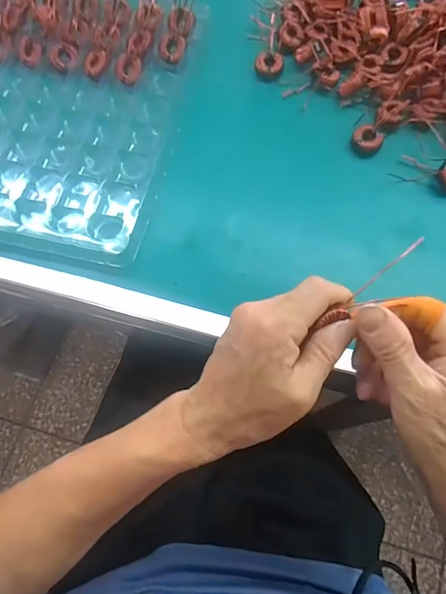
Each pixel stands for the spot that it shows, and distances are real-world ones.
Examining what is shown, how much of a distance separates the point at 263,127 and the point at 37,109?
0.216 meters

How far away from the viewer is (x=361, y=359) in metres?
0.268

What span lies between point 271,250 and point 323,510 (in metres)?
0.239

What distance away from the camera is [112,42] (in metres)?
0.416

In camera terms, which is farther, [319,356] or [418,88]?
[418,88]

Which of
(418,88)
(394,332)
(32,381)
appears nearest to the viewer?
(394,332)

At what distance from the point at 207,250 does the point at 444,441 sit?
22.0 cm

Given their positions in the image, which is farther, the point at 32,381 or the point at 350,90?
the point at 32,381

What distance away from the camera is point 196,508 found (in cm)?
37.4

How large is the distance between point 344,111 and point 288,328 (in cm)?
26.7

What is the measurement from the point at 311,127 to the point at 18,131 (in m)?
0.274

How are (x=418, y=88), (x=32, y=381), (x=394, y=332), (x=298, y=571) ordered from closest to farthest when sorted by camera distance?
(x=394, y=332) → (x=298, y=571) → (x=418, y=88) → (x=32, y=381)

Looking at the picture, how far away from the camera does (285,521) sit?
37.1 centimetres

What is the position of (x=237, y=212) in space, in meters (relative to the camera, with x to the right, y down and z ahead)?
(0.013, -0.074, 0.366)

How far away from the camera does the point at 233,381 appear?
9.53 inches

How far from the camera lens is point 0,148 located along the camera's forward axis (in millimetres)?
384

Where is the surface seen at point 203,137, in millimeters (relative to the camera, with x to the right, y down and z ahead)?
(-18, -147, 388)

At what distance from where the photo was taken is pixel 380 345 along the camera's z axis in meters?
0.240

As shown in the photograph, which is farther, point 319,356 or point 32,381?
point 32,381

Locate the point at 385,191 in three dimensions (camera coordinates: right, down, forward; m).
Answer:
(0.145, -0.094, 0.374)

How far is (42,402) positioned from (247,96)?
0.885 metres

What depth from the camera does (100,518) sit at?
264mm

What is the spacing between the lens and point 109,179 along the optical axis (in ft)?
1.208
